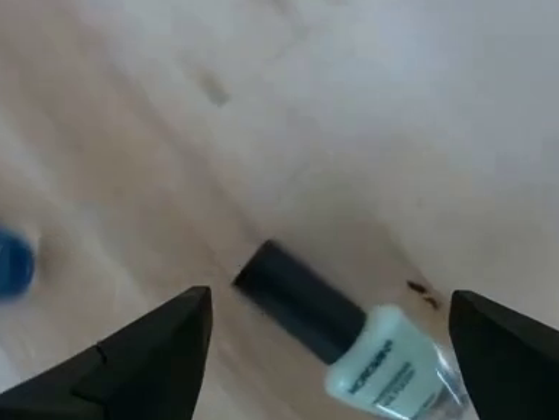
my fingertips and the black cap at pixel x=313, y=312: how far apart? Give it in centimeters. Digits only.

1.2

